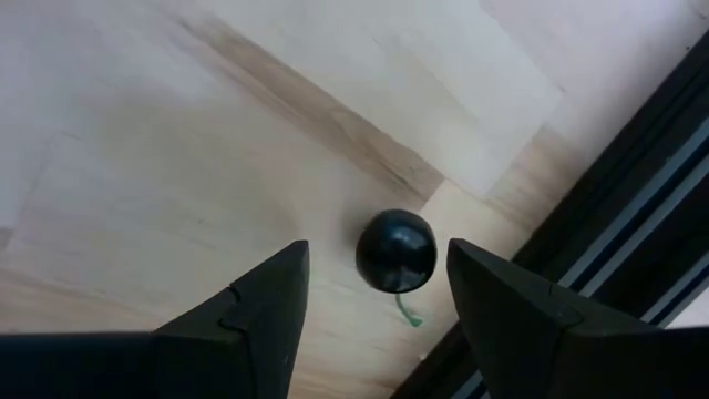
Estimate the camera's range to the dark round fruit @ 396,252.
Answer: 11 cm
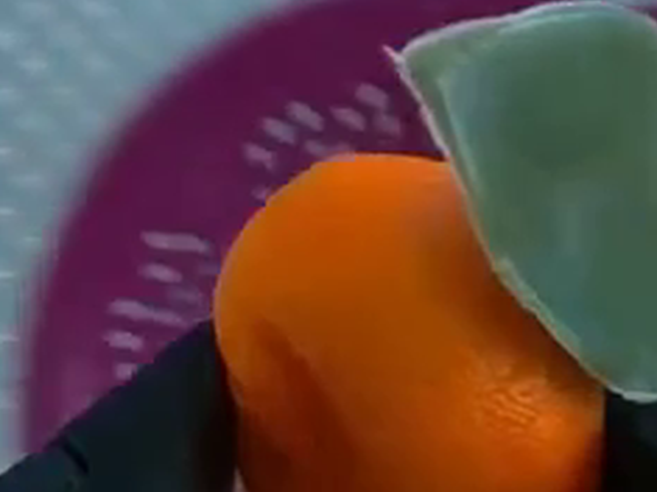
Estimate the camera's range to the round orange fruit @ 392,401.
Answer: 8 cm
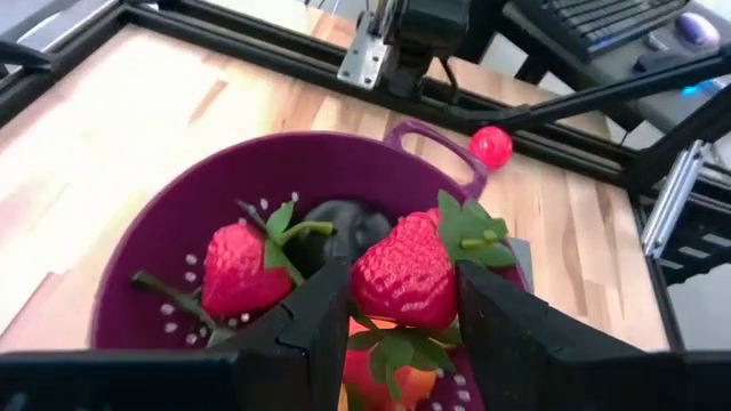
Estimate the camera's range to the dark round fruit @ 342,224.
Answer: 16 cm
